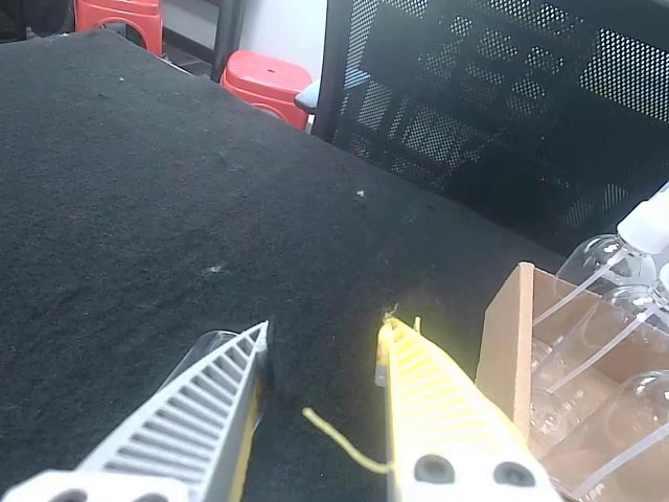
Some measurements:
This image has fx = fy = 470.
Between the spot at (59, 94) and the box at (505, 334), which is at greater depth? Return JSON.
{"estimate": "spot at (59, 94)"}
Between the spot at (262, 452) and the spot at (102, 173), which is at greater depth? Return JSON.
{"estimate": "spot at (102, 173)"}
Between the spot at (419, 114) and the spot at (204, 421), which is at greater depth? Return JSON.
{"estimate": "spot at (419, 114)"}
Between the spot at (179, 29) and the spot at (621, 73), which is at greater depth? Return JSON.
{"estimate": "spot at (179, 29)"}
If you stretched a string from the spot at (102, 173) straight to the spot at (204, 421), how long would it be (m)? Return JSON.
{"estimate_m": 0.258}
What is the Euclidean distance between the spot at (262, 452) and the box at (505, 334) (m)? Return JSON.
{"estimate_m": 0.139}
